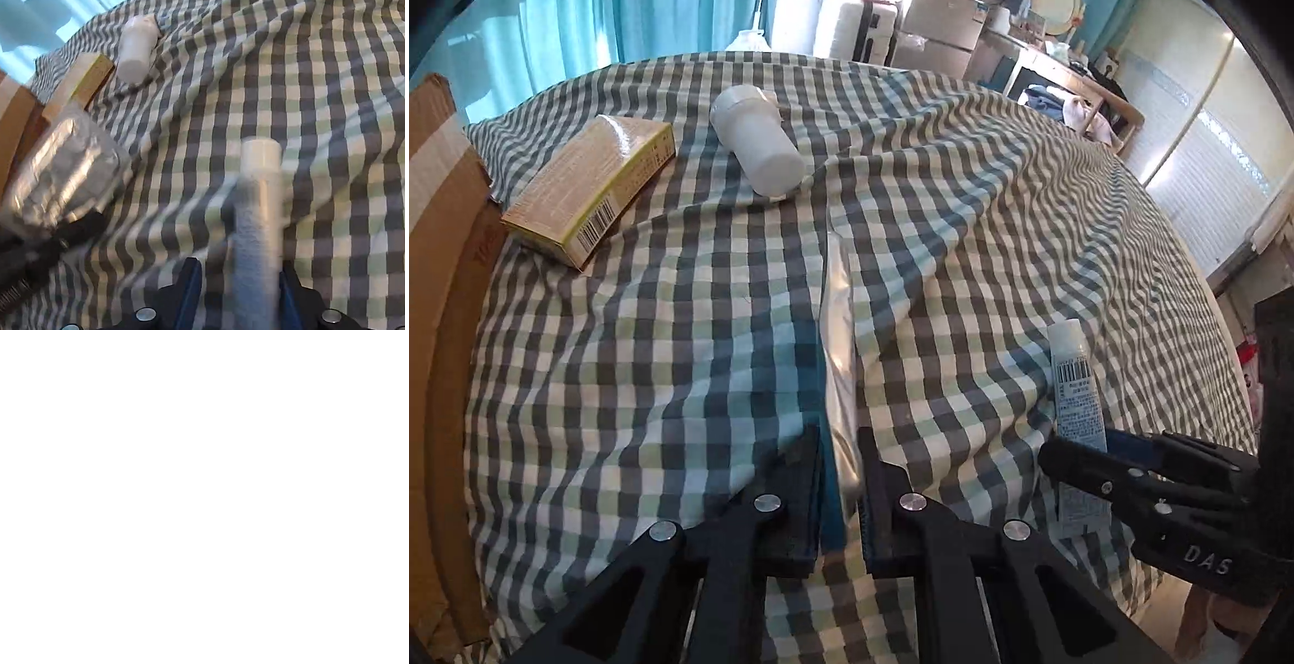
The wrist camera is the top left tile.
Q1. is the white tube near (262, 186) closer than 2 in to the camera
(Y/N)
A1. N

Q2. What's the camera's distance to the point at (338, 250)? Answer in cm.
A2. 10.1 cm

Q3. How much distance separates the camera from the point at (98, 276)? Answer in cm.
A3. 16.5 cm

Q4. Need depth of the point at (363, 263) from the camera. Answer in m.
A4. 0.092 m

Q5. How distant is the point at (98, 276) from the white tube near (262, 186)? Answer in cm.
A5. 13.6 cm

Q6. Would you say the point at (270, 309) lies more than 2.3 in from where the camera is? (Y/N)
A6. Y

